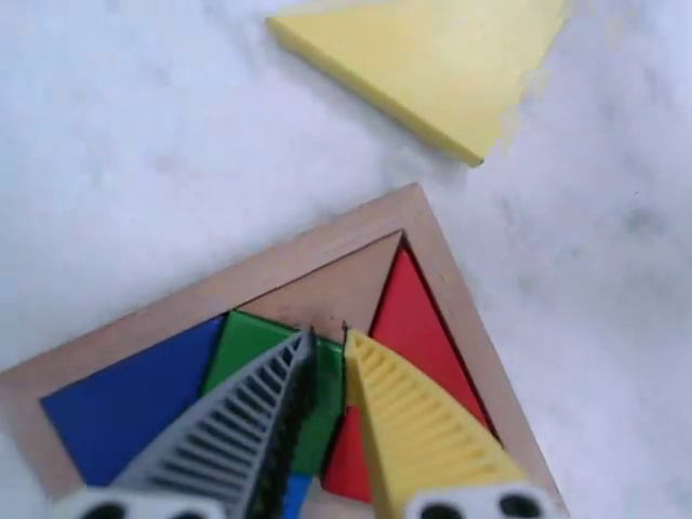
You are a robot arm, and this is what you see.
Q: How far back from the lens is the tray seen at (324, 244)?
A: 5.3 in
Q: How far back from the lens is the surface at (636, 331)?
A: 6.1 in
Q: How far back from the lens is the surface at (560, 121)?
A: 5.9 in
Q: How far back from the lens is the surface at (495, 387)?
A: 5.5 in
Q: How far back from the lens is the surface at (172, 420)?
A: 5.1 in
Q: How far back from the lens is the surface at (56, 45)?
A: 5.1 in
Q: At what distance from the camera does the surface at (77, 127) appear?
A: 5.1 in
